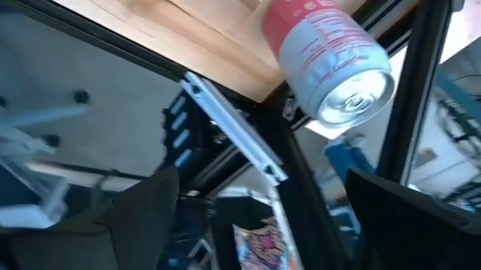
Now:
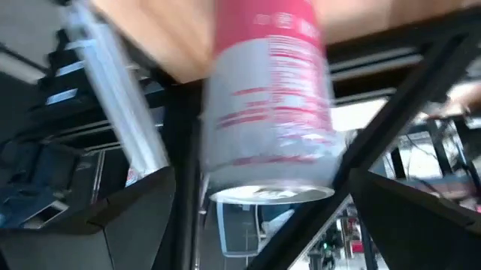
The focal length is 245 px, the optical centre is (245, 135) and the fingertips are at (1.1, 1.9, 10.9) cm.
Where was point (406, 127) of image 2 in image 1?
[440, 29]
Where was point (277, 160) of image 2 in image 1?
[343, 65]
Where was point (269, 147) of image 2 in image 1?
[335, 61]
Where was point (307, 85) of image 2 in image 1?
[341, 25]
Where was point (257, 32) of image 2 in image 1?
[297, 20]
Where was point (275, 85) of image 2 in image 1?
[321, 34]
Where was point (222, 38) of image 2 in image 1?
[277, 37]
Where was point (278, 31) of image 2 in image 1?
[309, 12]
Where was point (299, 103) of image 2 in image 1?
[341, 34]
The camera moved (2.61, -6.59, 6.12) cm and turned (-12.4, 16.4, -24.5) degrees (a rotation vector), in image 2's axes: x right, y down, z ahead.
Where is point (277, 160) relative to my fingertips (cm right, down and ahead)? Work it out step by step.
Match in image 1: (343, 65)
Lens distortion: small
Without the rotation = (343, 65) rotated by (12.4, -16.4, 24.5) degrees = (304, 47)
Disparity in y = 47 - 160 = -113 px
Pixels from centre = 47 - 135 = -88 px
Depth = (focal length * move down - pixels from centre * move ahead) / disparity = (245 * (-6.59) - (-88) * 6.12) / (-113) = (-1614.55 - (-538.56)) / (-113) = -1075.99 / (-113) = 9.5 cm
Right of the camera = (x - centre x) * depth / focal length = (277 - 245) * 9.5 / 245 = 1.2 cm
Down from the camera = (y - centre y) * depth / focal length = (160 - 135) * 9.5 / 245 = 1.0 cm
Offset = (right, down, depth) - fingertips = (1.2, 1.0, 9.5) - (1.1, 1.9, 10.9) = (0.1, -0.9, -1.4) cm
Would closing now pinch that exact spot? maybe
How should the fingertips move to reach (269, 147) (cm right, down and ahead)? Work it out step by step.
Match in image 1: (335, 61)
Lens distortion: small
Without the rotation = (335, 61) rotated by (12.4, -16.4, 24.5) degrees = (300, 39)
Disparity in y = 39 - 147 = -108 px
Pixels from centre = 39 - 135 = -96 px
Depth = (focal length * move down - pixels from centre * move ahead) / disparity = (245 * (-6.59) - (-96) * 6.12) / (-108) = (-1614.55 - (-587.52)) / (-108) = -1027.03 / (-108) = 9.5 cm
Right of the camera = (x - centre x) * depth / focal length = (269 - 245) * 9.5 / 245 = 0.9 cm
Down from the camera = (y - centre y) * depth / focal length = (147 - 135) * 9.5 / 245 = 0.5 cm
Offset = (right, down, depth) - fingertips = (0.9, 0.5, 9.5) - (1.1, 1.9, 10.9) = (-0.2, -1.4, -1.4) cm
Would closing now pinch that exact spot? no
